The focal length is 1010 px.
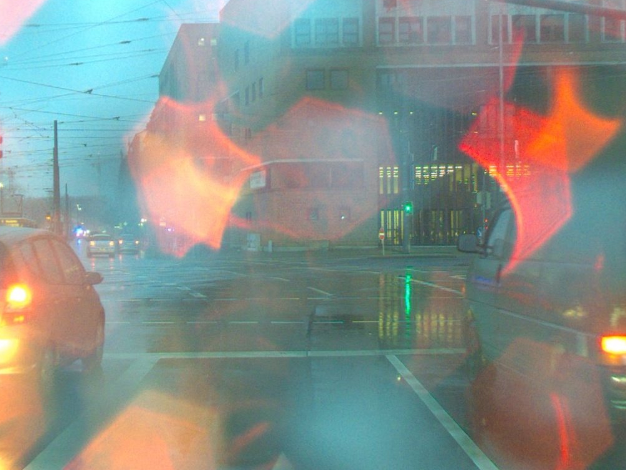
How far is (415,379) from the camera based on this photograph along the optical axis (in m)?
10.3

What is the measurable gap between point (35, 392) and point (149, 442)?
164 centimetres

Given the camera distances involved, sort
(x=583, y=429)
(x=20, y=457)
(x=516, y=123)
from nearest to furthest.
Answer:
1. (x=583, y=429)
2. (x=20, y=457)
3. (x=516, y=123)

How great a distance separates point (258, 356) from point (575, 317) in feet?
21.2

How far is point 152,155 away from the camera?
19.5 m

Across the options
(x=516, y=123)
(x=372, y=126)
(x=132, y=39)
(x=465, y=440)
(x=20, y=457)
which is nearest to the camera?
(x=465, y=440)

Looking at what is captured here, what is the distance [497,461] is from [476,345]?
0.90m

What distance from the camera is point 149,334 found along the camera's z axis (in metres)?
8.39

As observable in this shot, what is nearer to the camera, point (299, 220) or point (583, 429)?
point (583, 429)

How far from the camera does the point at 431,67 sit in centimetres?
7511

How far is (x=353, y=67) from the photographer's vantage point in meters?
75.2

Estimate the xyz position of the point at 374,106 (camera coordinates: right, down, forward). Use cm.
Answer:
(462, -915, 7516)

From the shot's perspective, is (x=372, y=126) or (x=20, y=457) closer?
(x=20, y=457)

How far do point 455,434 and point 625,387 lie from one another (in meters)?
1.75

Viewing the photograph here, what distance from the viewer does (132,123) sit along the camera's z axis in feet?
63.5

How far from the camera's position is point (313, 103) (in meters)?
75.3

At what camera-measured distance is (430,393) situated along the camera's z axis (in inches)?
370

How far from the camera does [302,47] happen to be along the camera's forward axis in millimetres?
75519

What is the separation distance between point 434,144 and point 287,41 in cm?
2799

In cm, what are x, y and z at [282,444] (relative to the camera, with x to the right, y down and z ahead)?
(-22, 142, 719)

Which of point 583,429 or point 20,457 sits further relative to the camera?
point 20,457

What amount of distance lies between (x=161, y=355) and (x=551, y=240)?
22.6 feet

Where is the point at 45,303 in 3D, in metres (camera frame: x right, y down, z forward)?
(-2.22, 0.55, 8.35)
